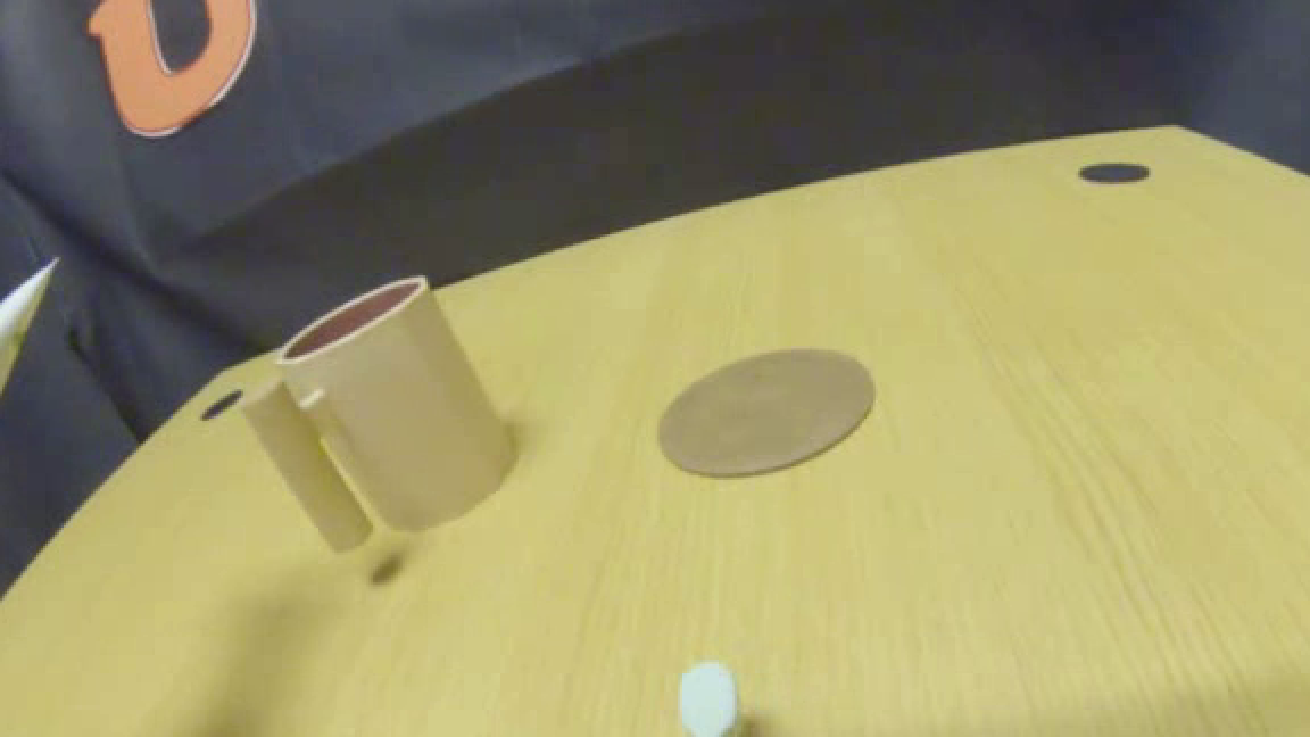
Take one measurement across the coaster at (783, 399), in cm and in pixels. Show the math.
Actual size ≈ 8.5 cm
Edges: (661, 439), (871, 386)
Apparent size = √((871 - 661)² + (439 - 386)²) = 217 px
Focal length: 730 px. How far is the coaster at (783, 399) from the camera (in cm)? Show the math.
Distance = focal length × actual size / apparent size = 730 × 8.5 / 217 = 28.6 cm
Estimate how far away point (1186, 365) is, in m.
0.23
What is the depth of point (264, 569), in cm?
29.1
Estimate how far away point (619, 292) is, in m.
0.46
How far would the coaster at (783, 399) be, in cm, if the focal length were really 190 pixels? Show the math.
Distance = focal length × actual size / apparent size = 190 × 8.5 / 217 = 7.4 cm
